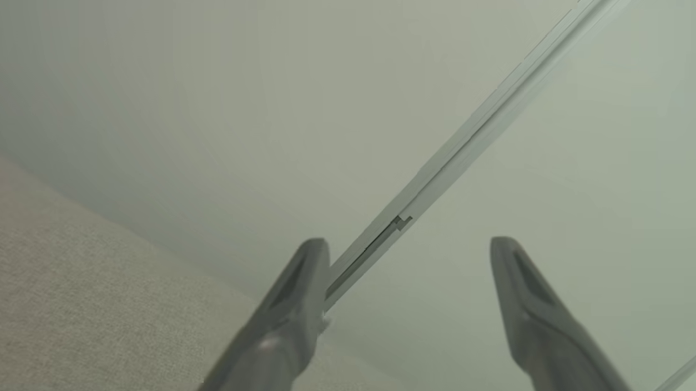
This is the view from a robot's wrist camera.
**Question:** what depth is point <249, 137> at
**Answer:** about 0.672 metres

**Question:** For my depth test, please say which of point <194, 254> and point <275, 320> is the farther object.
**Answer:** point <194, 254>

**Question:** What is the depth value of point <448, 293>?
**Answer:** about 0.841 metres

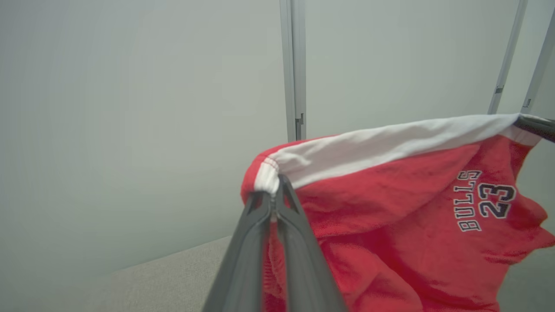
**Question:** what depth is point <124, 130> at
**Answer:** about 0.483 metres

**Question:** What is the depth value of point <326, 17>?
**Answer:** about 0.564 metres

